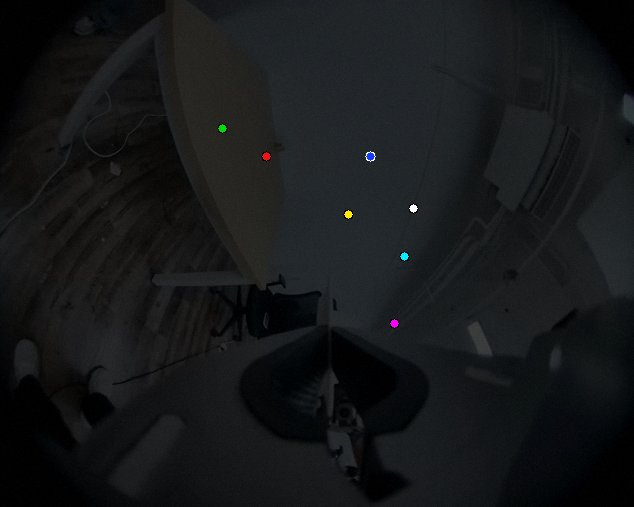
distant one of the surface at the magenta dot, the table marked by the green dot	the surface at the magenta dot
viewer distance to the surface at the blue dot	118 centimeters
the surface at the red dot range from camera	81 centimeters
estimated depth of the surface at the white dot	160 centimeters
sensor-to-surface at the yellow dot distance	161 centimeters
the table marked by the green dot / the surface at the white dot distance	192 centimeters
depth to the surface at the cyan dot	225 centimeters
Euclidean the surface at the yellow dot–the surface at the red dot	104 centimeters
